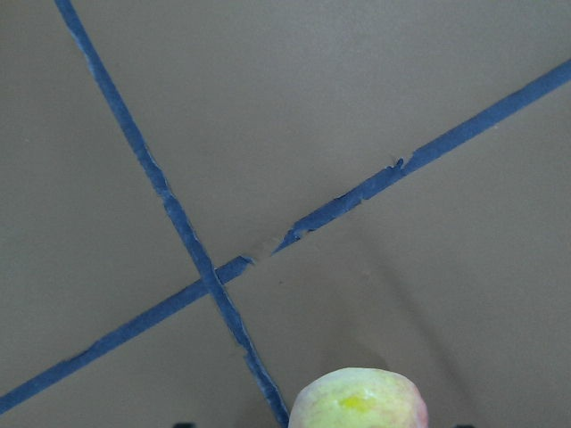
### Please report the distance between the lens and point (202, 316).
~25 cm

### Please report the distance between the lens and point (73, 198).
~27 cm

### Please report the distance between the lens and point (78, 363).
~26 cm

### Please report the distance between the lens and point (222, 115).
~26 cm

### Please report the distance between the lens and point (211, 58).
~26 cm

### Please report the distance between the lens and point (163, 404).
~25 cm

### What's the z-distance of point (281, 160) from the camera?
~25 cm

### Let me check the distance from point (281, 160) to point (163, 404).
~16 cm

